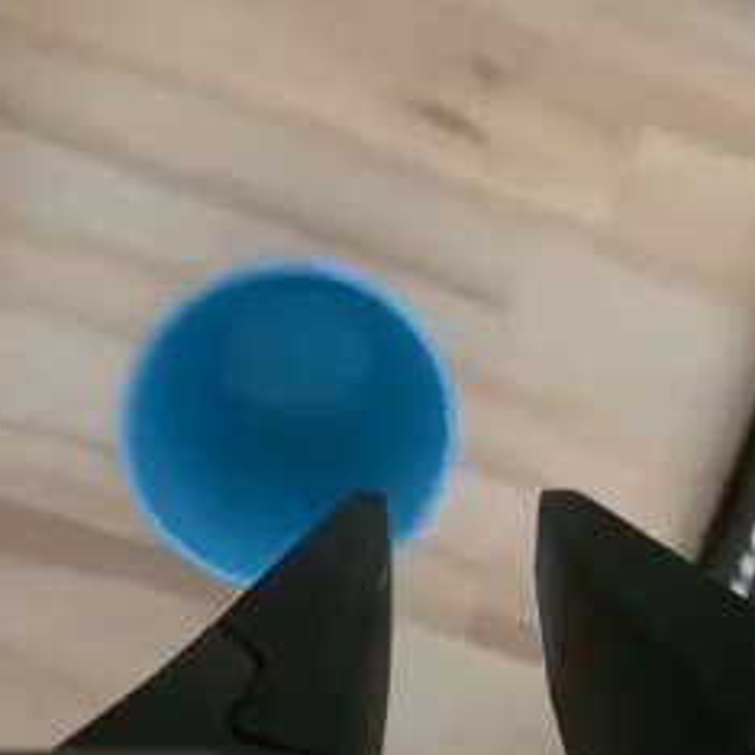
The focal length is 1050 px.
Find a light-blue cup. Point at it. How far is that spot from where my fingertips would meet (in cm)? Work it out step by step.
Where the fingertips would meet: at (480, 532), depth ≈ 10.9 cm
Light-blue cup: at (291, 382), depth ≈ 27.2 cm
Ahead = object depth − fingertip depth = 27.2 − 10.9 = 16.3 cm
Right of the fingertips ≈ -3.3 cm
Down from the fingertips ≈ -1.1 cm
Straight-line distance = √(ahead² + right² + down²) = √(16.3² + (-3.3)² + (-1.1)²) = 16.7 cm
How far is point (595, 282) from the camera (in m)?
0.353
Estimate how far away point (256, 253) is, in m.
0.343
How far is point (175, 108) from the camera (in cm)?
33.6
